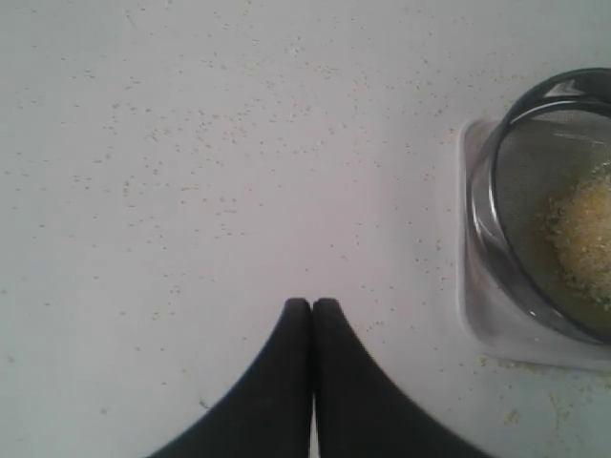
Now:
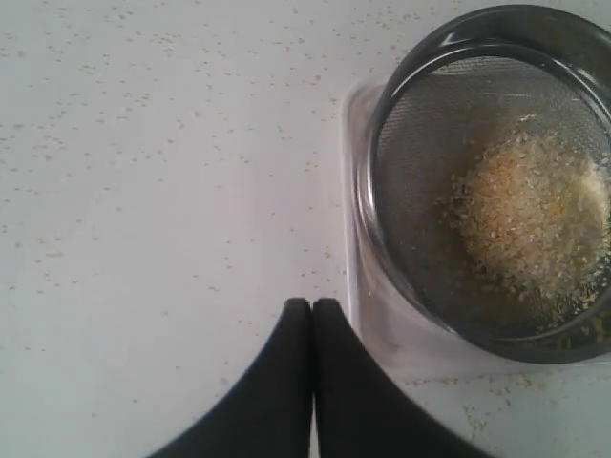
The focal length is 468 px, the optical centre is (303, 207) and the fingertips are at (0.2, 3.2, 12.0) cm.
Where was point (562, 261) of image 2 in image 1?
out of view
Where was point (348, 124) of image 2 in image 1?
[464, 149]
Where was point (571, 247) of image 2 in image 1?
out of view
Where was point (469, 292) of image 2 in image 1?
[561, 296]
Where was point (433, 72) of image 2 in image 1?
[537, 118]
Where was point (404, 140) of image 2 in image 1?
[509, 166]
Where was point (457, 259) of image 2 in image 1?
[551, 266]
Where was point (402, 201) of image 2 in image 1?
[504, 214]
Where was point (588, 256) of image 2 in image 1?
out of view
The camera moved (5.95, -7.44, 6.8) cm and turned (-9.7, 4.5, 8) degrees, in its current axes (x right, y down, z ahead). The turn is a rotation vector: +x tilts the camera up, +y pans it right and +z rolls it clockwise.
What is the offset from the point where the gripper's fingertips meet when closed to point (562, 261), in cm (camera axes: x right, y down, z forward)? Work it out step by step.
Same point in image 1: out of view, so can't triangulate
Depth by eye ≈ 30.6 cm
Right of the camera ≈ 16.7 cm
Down from the camera ≈ 3.5 cm
Offset = (right, down, depth) - fingertips = (16.7, 3.5, 30.6) - (0.2, 3.2, 12.0) = (16.5, 0.3, 18.6) cm
If I closed now, would that point be between the fingertips? no
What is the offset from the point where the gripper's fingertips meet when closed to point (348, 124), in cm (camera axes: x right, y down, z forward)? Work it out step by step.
Same point in image 1: (464, 149)
Lens distortion: small
With the camera's turn undone = (464, 149) rotated by (9.7, -4.5, -8) degrees = (414, 49)
Disparity in y = 49 - 124 = -75 px
Pixels from centre = 49 - 207 = -158 px
Depth = (focal length · move down - pixels from centre · move ahead) / disparity = (468 · (-7.44) - (-158) · 6.8) / (-75) = (-3481.92 - (-1074.4)) / (-75) = -2407.52 / (-75) = 32.1 cm
Right of the camera = (x - centre x) · depth / focal length = (348 - 303) · 32.1 / 468 = 3.1 cm
Down from the camera = (y - centre y) · depth / focal length = (124 - 207) · 32.1 / 468 = -5.7 cm
Offset = (right, down, depth) - fingertips = (3.1, -5.7, 32.1) - (0.2, 3.2, 12.0) = (2.9, -8.9, 20.1) cm
If I closed now, would that point be between the fingertips? no
